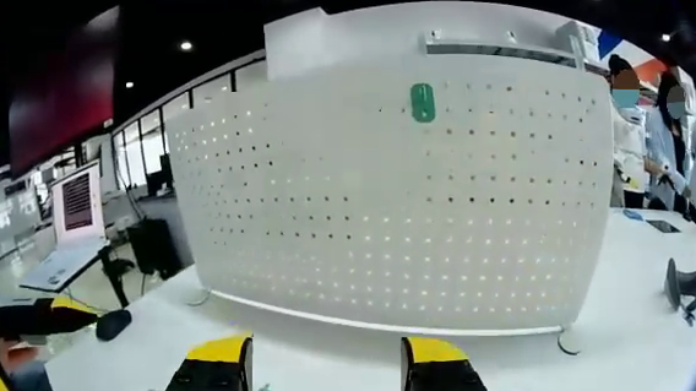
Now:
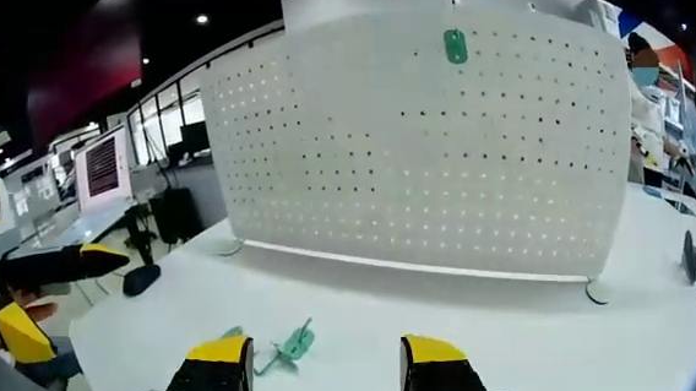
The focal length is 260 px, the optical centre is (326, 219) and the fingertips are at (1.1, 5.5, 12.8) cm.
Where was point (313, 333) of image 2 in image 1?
out of view
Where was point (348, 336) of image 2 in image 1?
out of view
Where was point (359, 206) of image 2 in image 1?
[329, 258]
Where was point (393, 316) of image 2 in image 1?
[360, 378]
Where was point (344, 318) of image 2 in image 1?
[309, 378]
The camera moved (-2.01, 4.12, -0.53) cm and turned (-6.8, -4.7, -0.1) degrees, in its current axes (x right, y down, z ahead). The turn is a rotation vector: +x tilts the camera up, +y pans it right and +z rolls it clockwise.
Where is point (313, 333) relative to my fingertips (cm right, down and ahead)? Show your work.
In image 1: out of view, so can't triangulate
Depth: about 29.0 cm
Right of the camera: about -1.5 cm
Down from the camera: about 13.7 cm
Offset = (right, down, depth) - fingertips = (-1.5, 13.7, 29.0) - (1.1, 5.5, 12.8) = (-2.6, 8.2, 16.2) cm
Between the fingers? no
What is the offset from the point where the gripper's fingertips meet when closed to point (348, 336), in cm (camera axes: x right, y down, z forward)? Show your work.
In image 1: out of view, so can't triangulate
Depth: about 28.2 cm
Right of the camera: about 2.6 cm
Down from the camera: about 13.8 cm
Offset = (right, down, depth) - fingertips = (2.6, 13.8, 28.2) - (1.1, 5.5, 12.8) = (1.5, 8.3, 15.4) cm
Between the fingers? no
